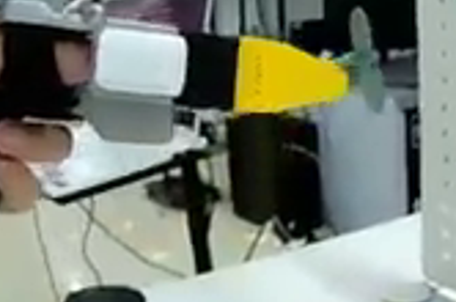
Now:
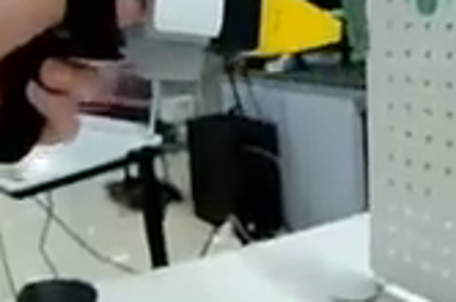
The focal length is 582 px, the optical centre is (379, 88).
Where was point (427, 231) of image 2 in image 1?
out of view
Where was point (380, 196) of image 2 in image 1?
[433, 198]
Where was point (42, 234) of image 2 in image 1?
[84, 240]
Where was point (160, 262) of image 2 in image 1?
[206, 265]
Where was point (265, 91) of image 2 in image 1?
hidden
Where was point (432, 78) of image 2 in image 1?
out of view
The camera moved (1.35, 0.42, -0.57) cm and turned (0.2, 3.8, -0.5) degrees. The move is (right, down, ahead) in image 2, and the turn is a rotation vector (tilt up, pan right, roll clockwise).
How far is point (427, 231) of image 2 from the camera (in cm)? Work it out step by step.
Match in image 1: out of view, so can't triangulate
Depth ≈ 54.5 cm
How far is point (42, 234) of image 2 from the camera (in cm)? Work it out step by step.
Match in image 1: (84, 240)
Lens distortion: too large to triangulate
Depth ≈ 253.5 cm
